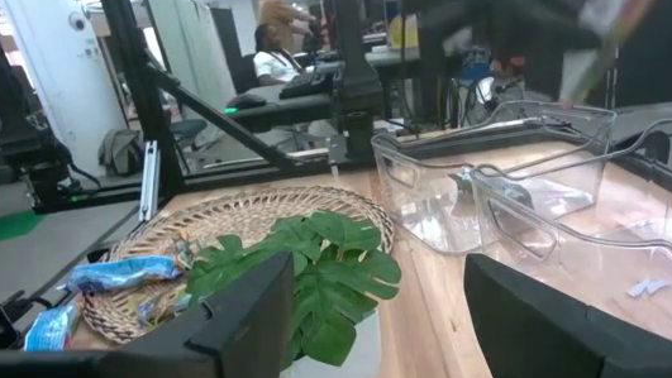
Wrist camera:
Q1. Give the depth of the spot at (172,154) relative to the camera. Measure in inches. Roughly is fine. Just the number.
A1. 31

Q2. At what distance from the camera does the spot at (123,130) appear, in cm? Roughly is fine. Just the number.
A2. 402

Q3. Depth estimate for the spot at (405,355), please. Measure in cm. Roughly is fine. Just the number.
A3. 32

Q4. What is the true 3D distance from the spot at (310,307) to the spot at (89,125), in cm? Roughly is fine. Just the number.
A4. 423

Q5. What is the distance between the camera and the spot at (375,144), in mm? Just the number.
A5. 516

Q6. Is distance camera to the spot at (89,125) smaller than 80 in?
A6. No

